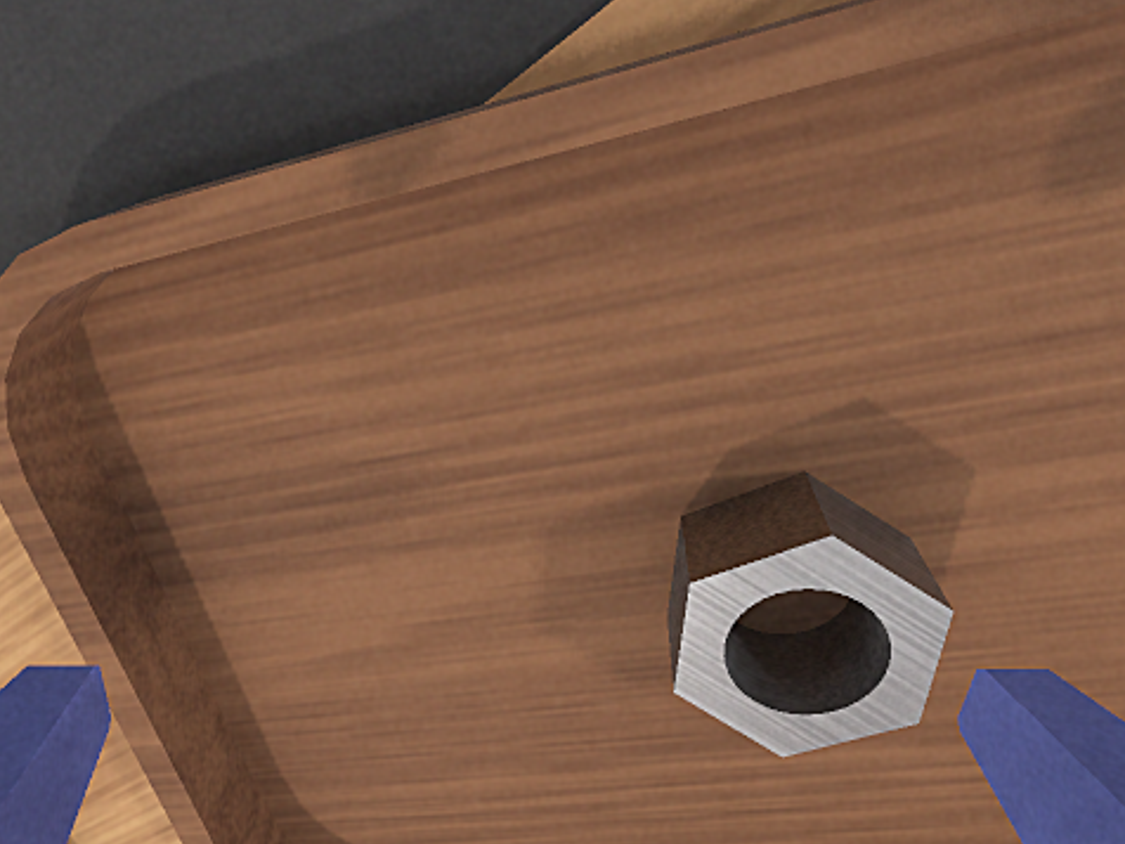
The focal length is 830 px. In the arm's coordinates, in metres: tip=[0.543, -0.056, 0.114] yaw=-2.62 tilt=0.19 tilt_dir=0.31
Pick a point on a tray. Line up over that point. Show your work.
Tray: pixel (636, 343)
Spot straight below the gripper: (572, 412)
Error right in the image ~ 0.010 m
Error up in the image ~ 0.013 m
Image right, in the arm's axes = (cos(yaw), sin(yaw)) = (cos(-2.62), sin(-2.62)) = (-0.867, -0.498)
Image up, in the arm's axes = (-sin(yaw), cos(yaw)) = (0.498, -0.867)
Move = error right * image right + error up * image up = 0.010 * (-0.867, -0.498) + 0.013 * (0.498, -0.867) = (-0.002, -0.016) m
Target = tip + move = (0.543, -0.056) + (-0.002, -0.016) = (0.541, -0.072) m
Distance to move = sqrt((-0.002)**2 + (-0.016)**2) = 0.016 m
Lined up already (within 0.02 m)? 0.016 < 0.02, so yes
